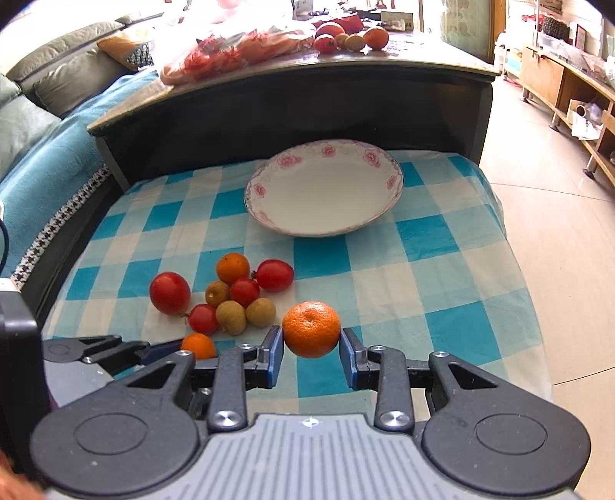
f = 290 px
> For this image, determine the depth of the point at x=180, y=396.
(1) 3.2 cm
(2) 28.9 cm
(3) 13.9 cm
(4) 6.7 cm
(4) 6.7 cm
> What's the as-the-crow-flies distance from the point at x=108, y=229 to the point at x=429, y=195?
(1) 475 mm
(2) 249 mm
(1) 475 mm
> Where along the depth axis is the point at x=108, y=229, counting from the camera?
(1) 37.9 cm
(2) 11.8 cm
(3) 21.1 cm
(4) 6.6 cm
(1) 37.9 cm
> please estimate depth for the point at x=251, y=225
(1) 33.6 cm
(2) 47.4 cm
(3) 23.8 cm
(1) 33.6 cm
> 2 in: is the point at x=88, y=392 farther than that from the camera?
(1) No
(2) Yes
(2) Yes
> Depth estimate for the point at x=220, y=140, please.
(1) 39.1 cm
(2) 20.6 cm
(1) 39.1 cm
